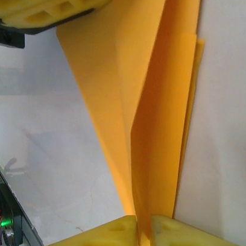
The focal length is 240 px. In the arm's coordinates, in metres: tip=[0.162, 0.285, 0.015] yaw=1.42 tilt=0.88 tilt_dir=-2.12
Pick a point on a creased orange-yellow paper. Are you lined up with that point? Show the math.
Creased orange-yellow paper: pixel (155, 118)
Where the gripper would land if lowered straight down: (146, 226)
Gap right in the image: about 0.003 m
Gap up in the image: about 0.043 m
Image right, in the arm's axes = (cos(yaw), sin(yaw)) = (cos(1.42), sin(1.42)) = (0.150, 0.989)
Image up, in the arm's axes = (-sin(yaw), cos(yaw)) = (-0.989, 0.150)
Move = gap right * image right + gap up * image up = 0.003 * (0.150, 0.989) + 0.043 * (-0.989, 0.150) = (-0.042, 0.009) m
Target = tip + move = (0.162, 0.285) + (-0.042, 0.009) = (0.120, 0.294) m
Distance to move = sqrt((-0.042)^2 + 0.009^2) = 0.043 m
Lined up (within 0.02 m)? 0.043 >= 0.02, so no
